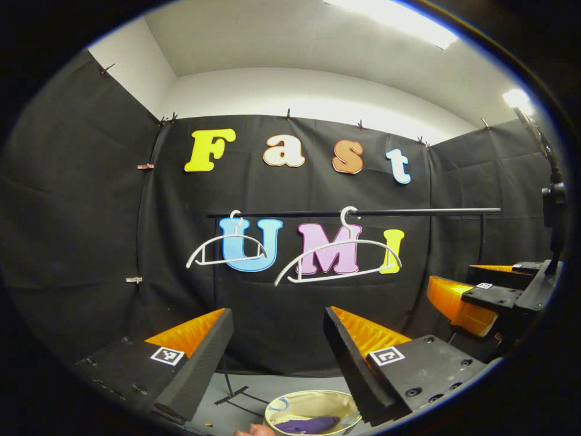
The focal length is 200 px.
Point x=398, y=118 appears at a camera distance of 51.4 inches.
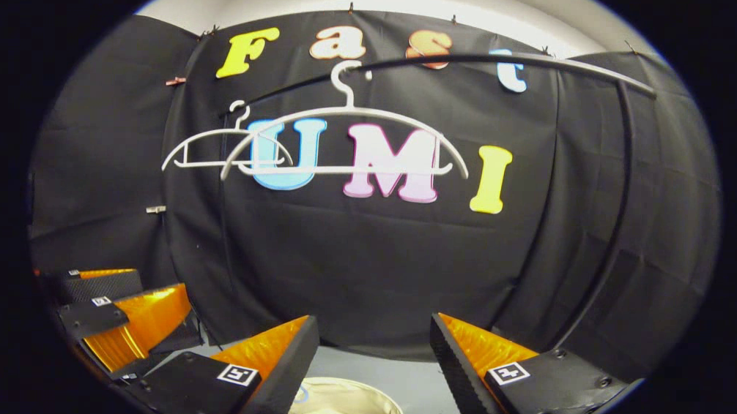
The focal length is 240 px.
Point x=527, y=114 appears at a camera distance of 31.2 inches.
